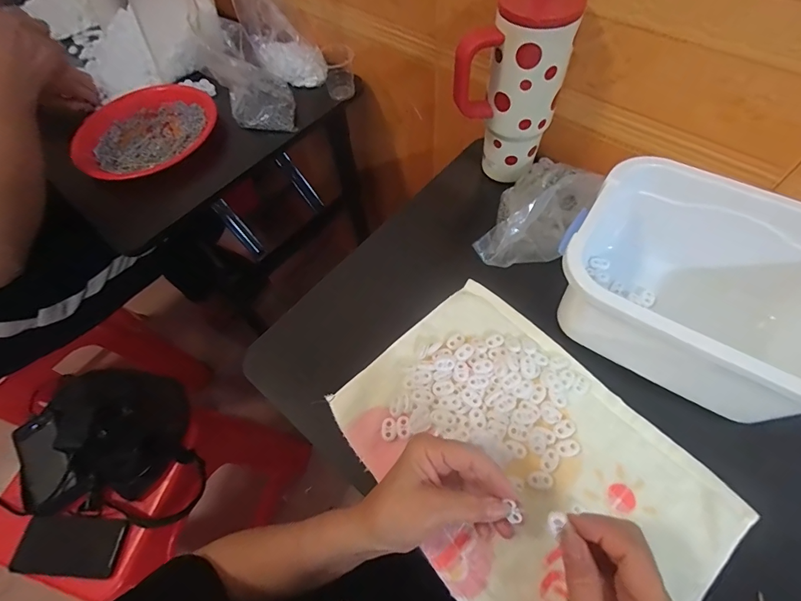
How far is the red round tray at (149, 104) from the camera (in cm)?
68.3
